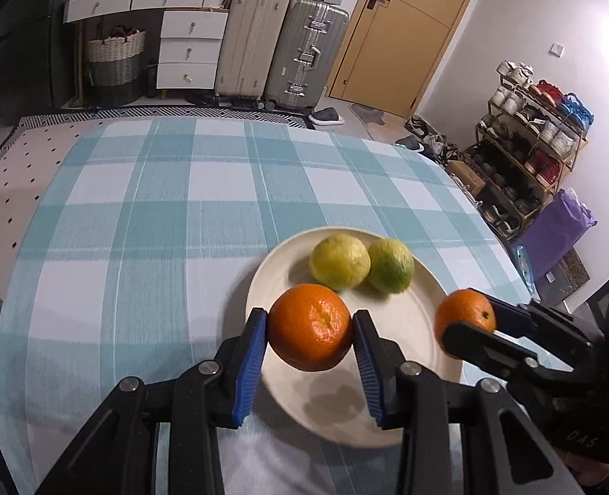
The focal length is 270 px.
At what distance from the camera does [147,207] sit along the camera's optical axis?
0.267 m

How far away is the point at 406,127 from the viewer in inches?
96.37

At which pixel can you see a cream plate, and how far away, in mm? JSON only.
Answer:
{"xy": [410, 327], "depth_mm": 261}

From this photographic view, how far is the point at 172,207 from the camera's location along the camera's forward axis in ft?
0.913

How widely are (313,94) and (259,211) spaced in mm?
1771

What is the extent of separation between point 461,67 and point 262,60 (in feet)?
6.439

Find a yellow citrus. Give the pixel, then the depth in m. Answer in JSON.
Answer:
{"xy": [339, 261], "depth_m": 0.233}

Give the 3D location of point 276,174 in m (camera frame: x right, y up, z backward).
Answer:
(-0.040, 0.101, -0.368)

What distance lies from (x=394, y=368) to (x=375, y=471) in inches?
6.75

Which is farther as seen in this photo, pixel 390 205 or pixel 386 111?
pixel 386 111

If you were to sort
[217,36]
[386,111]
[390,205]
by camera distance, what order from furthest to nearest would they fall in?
1. [386,111]
2. [217,36]
3. [390,205]

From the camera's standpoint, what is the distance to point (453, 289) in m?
0.325

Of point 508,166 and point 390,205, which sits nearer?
point 390,205

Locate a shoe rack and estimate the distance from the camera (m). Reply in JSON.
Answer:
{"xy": [534, 146], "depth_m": 1.258}

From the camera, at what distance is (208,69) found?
1.350 meters

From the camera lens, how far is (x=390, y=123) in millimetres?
2372

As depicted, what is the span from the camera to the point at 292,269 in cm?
26.1

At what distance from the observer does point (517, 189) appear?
1440 millimetres

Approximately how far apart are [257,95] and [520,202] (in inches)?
76.13

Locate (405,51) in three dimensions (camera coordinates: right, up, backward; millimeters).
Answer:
(961, 1891, -1986)
